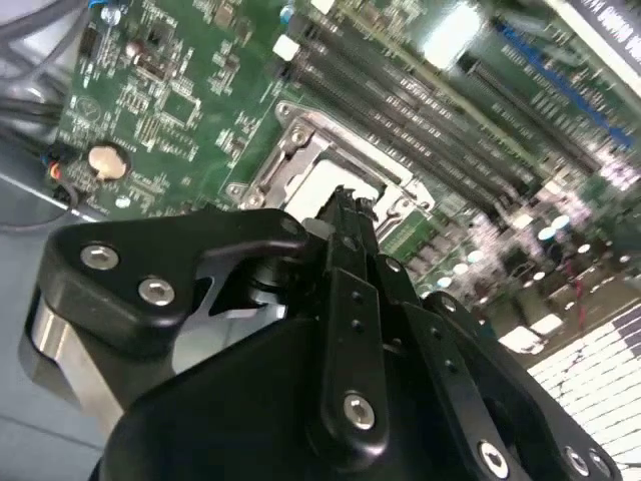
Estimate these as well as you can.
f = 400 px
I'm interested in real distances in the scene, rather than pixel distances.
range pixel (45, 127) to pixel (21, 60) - 3.6 centimetres.
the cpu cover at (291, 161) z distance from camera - 20.8 centimetres.
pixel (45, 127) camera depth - 22.7 centimetres.
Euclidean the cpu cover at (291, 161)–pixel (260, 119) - 2.6 centimetres.
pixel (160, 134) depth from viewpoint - 21.0 centimetres.
